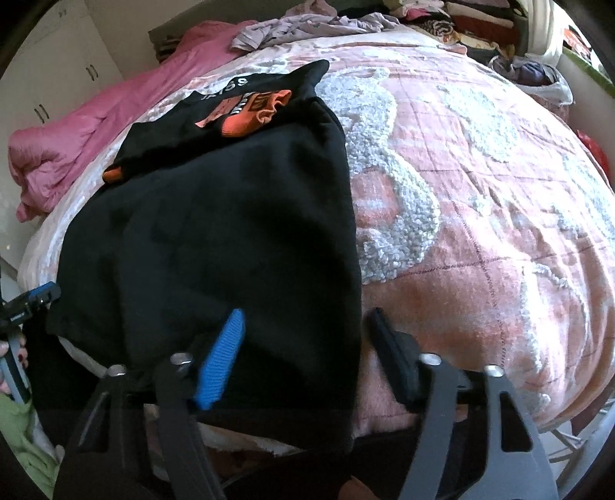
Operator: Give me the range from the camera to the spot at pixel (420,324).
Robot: Roughly 9.6cm.
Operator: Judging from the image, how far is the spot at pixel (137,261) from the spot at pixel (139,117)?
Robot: Roughly 90.6cm.
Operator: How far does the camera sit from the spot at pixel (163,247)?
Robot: Roughly 15.4cm.
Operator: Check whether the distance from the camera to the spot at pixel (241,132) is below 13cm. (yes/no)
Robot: No.
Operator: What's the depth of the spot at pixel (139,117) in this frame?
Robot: Roughly 64.4cm.
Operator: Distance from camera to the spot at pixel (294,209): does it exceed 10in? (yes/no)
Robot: No.
